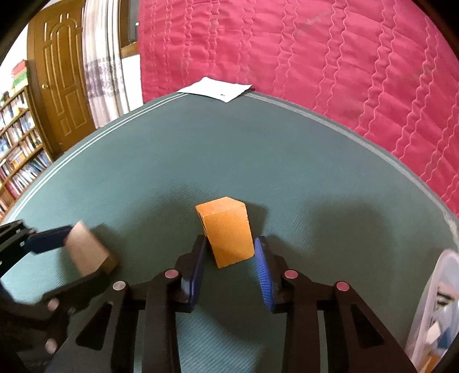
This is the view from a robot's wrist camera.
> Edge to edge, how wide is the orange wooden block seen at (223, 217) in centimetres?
2.8
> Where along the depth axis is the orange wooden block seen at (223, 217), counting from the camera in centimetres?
11.1
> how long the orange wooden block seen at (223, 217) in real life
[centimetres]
4.7
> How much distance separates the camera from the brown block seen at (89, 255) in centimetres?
9.0
